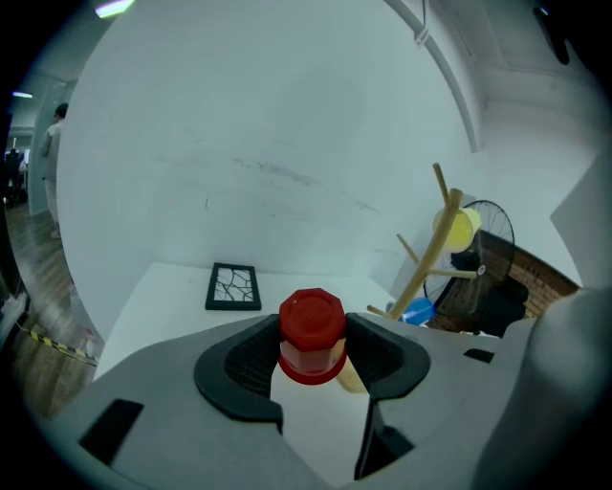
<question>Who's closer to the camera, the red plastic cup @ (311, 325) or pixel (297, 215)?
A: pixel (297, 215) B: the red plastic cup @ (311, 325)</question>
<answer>B</answer>
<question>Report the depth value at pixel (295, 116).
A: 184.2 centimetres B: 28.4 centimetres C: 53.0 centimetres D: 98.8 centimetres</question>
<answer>B</answer>
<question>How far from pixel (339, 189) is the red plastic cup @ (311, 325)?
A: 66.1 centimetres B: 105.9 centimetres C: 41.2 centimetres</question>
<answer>C</answer>
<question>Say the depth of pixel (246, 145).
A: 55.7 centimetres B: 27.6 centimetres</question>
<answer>B</answer>
